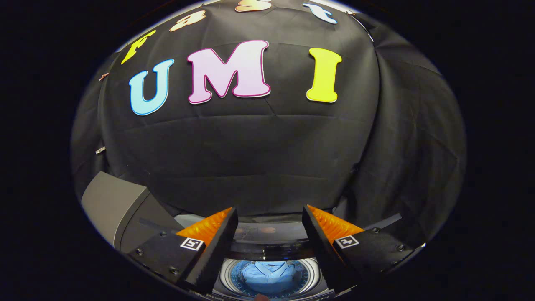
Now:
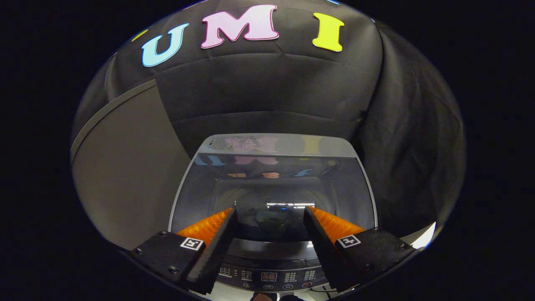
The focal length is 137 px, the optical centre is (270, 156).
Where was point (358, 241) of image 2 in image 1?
on the gripper
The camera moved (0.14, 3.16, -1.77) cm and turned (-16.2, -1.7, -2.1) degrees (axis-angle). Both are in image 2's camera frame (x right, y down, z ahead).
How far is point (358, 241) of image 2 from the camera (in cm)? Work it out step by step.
In image 1: it moves with the camera, so can't triangulate
Depth ≈ 5.8 cm
